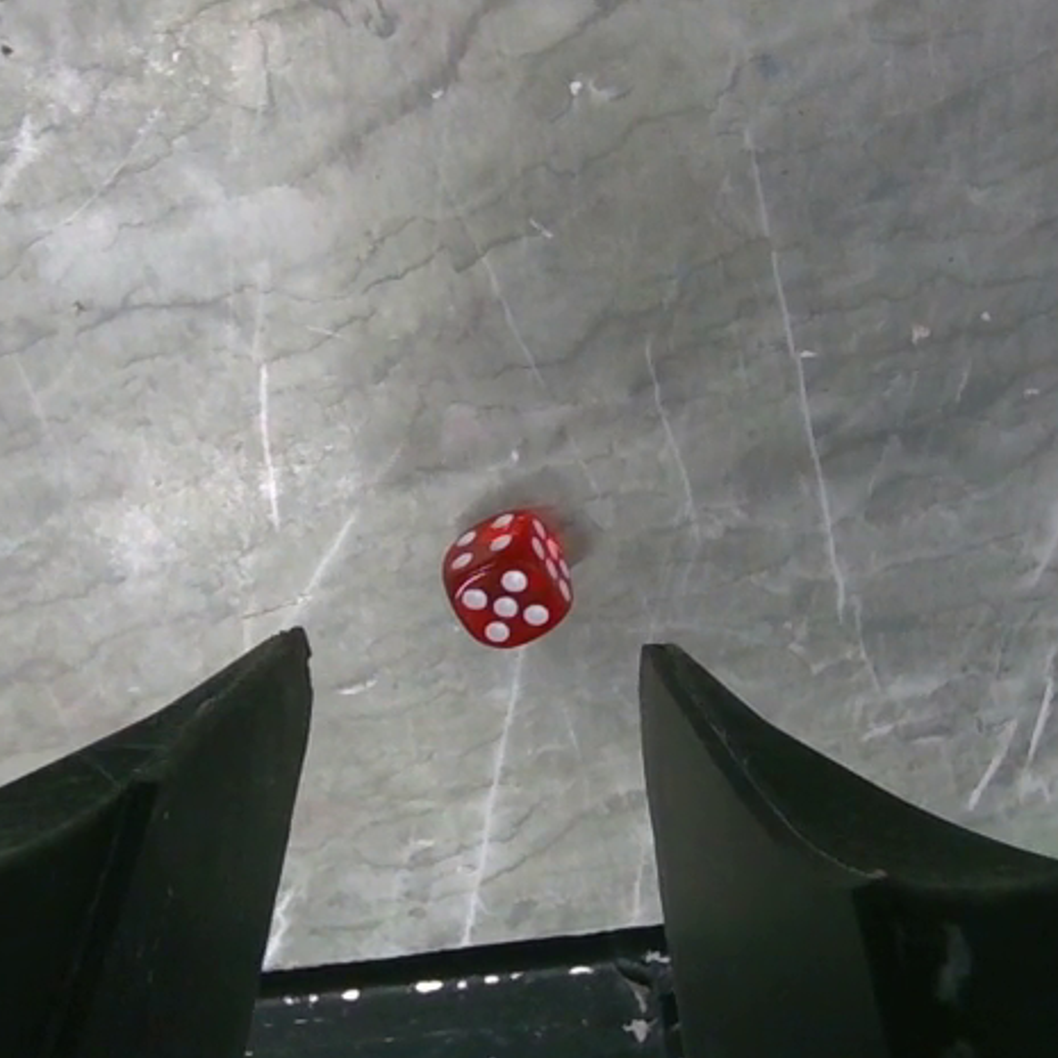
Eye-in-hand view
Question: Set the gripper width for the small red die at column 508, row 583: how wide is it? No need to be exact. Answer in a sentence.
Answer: A gripper closing on the small red die at column 508, row 583 needs an opening of about 2 centimetres.

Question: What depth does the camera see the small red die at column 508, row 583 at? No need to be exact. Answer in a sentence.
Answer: The estimated depth of the small red die at column 508, row 583 from the camera is 17 centimetres.

